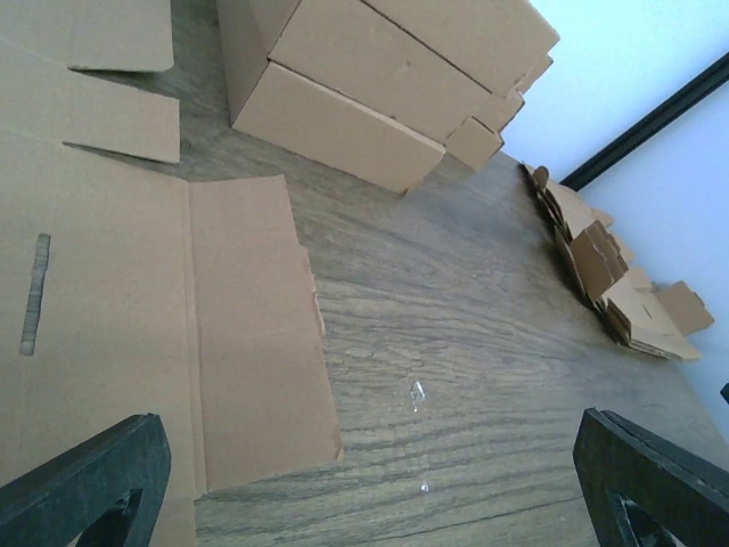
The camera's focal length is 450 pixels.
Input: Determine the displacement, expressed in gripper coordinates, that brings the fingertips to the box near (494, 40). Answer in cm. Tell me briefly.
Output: You'd move 9.1 cm right, 9.2 cm up and 29.3 cm forward.
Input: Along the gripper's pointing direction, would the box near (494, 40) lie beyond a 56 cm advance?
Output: No
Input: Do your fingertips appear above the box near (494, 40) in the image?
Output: No.
